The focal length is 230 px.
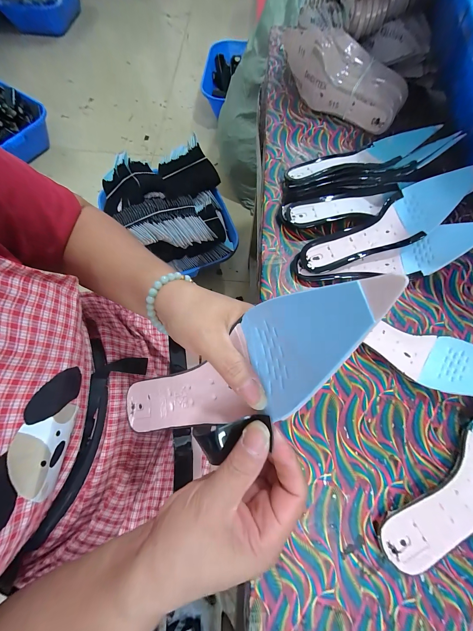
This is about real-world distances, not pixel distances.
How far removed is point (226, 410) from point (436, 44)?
741 mm

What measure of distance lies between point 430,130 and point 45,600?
0.760 meters

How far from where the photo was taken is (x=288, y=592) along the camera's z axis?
0.769 feet

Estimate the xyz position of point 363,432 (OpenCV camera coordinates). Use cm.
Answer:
(15.5, 14.3, 28.5)

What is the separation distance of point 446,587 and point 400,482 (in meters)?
0.094

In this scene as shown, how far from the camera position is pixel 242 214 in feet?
4.301

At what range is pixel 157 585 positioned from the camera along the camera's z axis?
142 millimetres

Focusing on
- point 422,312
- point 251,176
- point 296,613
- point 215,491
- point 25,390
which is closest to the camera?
point 215,491

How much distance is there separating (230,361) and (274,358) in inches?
1.26

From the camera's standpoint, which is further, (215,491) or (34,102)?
(34,102)

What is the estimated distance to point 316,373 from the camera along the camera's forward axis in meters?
0.128

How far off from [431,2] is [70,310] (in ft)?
2.631

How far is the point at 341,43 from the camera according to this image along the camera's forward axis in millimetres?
455

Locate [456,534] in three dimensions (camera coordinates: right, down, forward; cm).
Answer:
(22.8, 22.7, 24.2)

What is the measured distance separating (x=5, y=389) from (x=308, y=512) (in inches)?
12.15

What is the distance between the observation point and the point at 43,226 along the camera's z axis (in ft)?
0.769

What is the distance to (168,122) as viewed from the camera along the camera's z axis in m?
1.524

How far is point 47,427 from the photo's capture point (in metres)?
0.193

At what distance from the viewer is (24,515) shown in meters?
0.174

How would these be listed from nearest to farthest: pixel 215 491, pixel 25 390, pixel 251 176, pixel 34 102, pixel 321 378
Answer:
1. pixel 321 378
2. pixel 215 491
3. pixel 25 390
4. pixel 251 176
5. pixel 34 102

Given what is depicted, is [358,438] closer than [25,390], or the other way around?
[25,390]

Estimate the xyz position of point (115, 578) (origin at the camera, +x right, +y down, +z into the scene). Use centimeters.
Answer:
(-8.2, 17.8, 15.8)

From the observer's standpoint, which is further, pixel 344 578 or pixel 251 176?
pixel 251 176
